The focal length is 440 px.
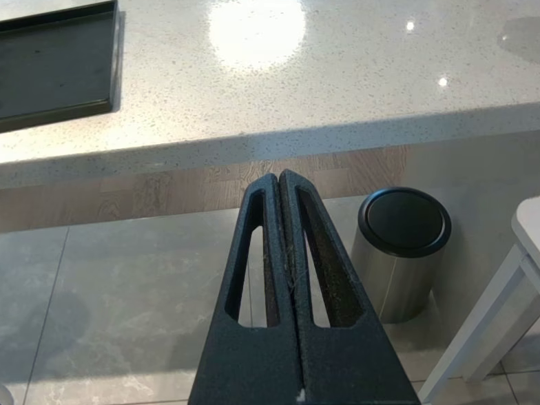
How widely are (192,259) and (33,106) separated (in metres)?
0.843

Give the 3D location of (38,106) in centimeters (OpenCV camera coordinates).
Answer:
(-25.8, -10.6, 47.2)

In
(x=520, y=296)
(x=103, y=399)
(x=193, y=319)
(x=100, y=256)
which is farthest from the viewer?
(x=100, y=256)

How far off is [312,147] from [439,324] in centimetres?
85.7

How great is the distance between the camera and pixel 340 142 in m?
0.440

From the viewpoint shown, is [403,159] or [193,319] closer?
[193,319]

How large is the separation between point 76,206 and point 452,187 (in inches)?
44.70

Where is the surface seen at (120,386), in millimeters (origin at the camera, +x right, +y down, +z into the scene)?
(-366, 449, 1045)

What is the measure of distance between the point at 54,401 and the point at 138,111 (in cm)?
90.0

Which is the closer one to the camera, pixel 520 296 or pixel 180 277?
pixel 520 296

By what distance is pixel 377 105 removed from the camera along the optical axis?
17.28 inches

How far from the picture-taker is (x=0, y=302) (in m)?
1.205

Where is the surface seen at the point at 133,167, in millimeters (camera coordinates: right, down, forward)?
(-139, -35, 437)

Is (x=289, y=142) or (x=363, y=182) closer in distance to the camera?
(x=289, y=142)

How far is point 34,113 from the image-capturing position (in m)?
0.445

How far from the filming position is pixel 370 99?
446mm

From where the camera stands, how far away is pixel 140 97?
47.3 centimetres

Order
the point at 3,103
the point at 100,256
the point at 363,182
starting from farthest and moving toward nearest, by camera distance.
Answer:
the point at 363,182 > the point at 100,256 > the point at 3,103

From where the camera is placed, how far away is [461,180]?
36.81 inches

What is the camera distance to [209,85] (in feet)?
1.573

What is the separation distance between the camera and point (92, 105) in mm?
450

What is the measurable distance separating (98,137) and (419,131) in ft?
1.047

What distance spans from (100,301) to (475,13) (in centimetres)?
109.8
